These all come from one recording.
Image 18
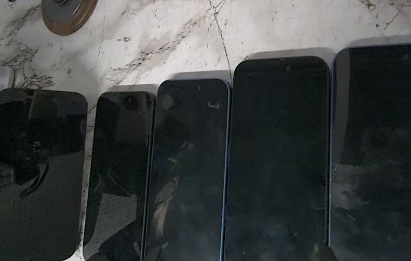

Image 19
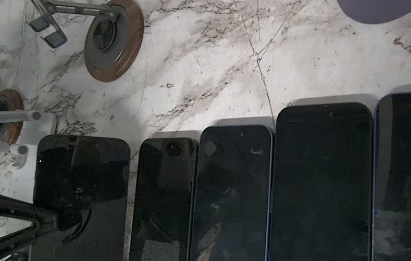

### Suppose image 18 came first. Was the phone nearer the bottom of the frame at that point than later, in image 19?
no

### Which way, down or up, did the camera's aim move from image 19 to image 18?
down

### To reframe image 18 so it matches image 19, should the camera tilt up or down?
up

